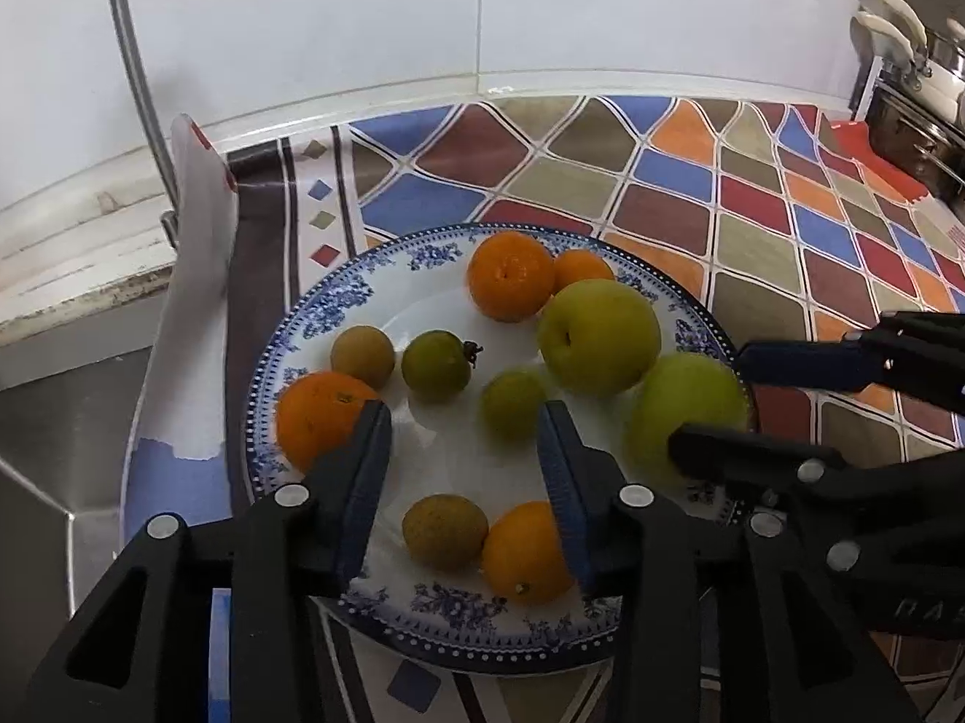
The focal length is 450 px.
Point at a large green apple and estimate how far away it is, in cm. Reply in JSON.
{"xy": [689, 417], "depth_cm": 13.0}
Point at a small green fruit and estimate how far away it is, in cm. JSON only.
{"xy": [513, 403], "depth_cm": 16.3}
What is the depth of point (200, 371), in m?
0.190
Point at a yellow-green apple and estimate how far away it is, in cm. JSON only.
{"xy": [600, 335], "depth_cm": 15.9}
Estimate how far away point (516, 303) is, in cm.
20.1
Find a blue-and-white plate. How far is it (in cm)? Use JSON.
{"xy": [323, 306], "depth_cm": 21.3}
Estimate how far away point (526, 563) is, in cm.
11.1
